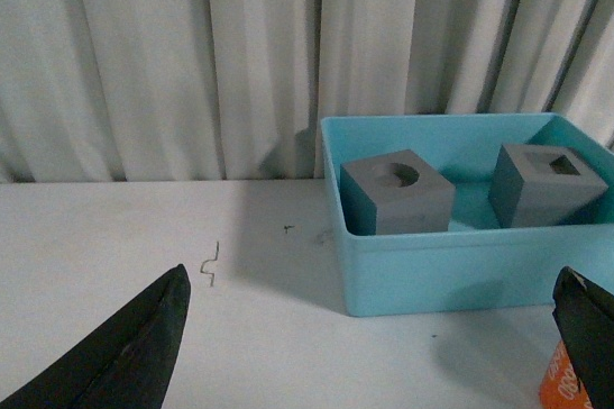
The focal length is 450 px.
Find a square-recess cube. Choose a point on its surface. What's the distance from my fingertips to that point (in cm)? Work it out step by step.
Where the fingertips would meet: at (361, 272), depth ~ 10.2 cm
Square-recess cube: at (542, 184), depth ~ 46.8 cm
Ahead = object depth - fingertip depth = 46.8 - 10.2 = 36.6 cm
Right of the fingertips ~ 22.3 cm
Down from the fingertips ~ -1.4 cm
Straight-line distance = sqrt(ahead**2 + right**2 + down**2) = sqrt(36.6**2 + 22.3**2 + (-1.4)**2) = 42.9 cm
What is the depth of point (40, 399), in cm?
6.3
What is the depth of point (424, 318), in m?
0.420
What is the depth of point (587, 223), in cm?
49.4
